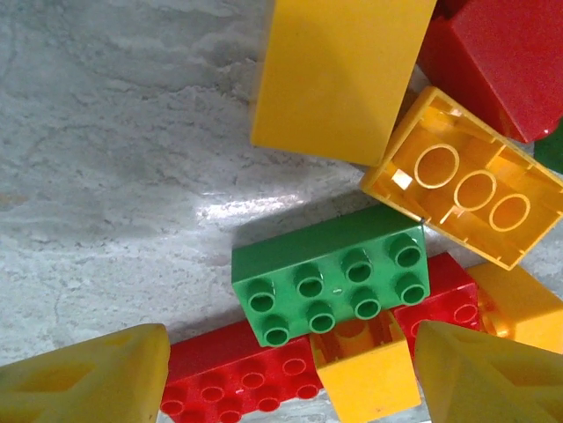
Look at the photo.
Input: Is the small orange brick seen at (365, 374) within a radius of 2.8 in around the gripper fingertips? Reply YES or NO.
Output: YES
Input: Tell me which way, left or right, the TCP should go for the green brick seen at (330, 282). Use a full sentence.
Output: The green brick seen at (330, 282) lies to the gripper's right.
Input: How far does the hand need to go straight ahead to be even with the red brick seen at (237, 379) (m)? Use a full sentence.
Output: The along-axis distance from the fingertips to the red brick seen at (237, 379) works out to 0.021 m.
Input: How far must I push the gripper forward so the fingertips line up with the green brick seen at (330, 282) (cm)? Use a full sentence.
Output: Along the gripper's pointing direction, the green brick seen at (330, 282) lies ahead of the fingertips by 2.4 cm.
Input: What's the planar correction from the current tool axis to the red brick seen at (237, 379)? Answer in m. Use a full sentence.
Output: It's 0.020 m to the left and 0.041 m down in the gripper's frame.
